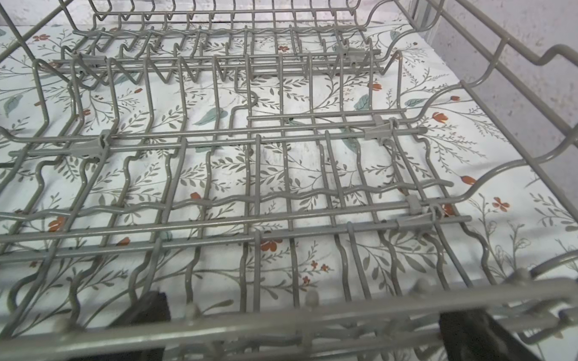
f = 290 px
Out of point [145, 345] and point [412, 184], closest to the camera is point [145, 345].
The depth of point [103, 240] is 18.9 cm.
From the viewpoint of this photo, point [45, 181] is 21.7 cm away.
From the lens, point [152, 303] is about 9.6 cm away.
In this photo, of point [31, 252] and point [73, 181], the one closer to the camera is point [31, 252].
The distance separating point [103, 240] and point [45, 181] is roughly 7.4 cm.
